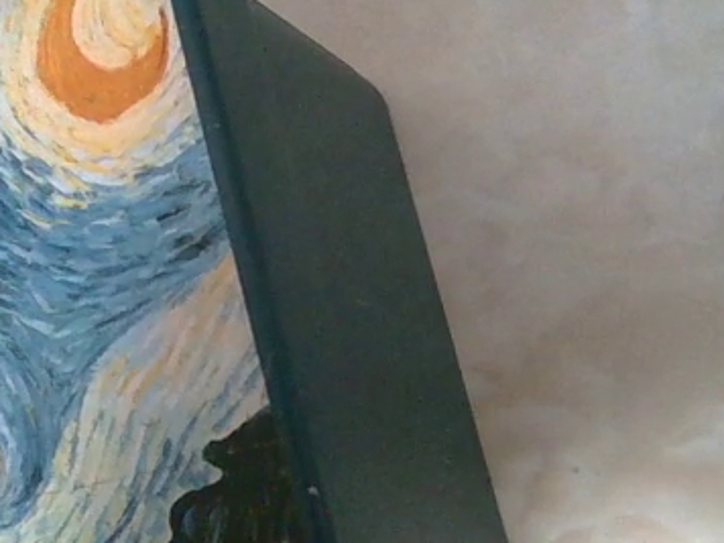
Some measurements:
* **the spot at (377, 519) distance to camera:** 91 mm
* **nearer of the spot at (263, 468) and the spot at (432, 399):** The spot at (263, 468)
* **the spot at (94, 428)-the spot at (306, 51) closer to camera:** The spot at (94, 428)
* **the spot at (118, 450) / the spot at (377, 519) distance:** 31 mm
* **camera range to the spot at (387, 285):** 122 mm
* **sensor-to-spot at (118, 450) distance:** 89 mm
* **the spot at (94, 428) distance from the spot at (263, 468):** 22 mm
